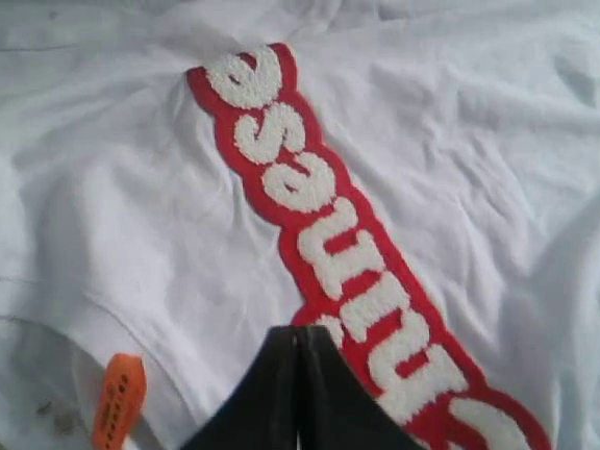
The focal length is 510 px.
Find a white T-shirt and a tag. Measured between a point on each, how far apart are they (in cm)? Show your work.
White T-shirt: at (395, 179), depth ~ 33.1 cm
Tag: at (124, 384), depth ~ 22.7 cm
Offset in the image plane ~ 17.2 cm
Depth offset = 33.1 - 22.7 = 10.4 cm
Straight-line distance = sqrt(offset in the image plane**2 + depth offset**2) = sqrt(17.2**2 + 10.4**2) = 20.1 cm
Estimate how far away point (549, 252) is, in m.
0.338
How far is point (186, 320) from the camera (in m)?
0.269
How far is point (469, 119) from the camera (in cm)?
36.3
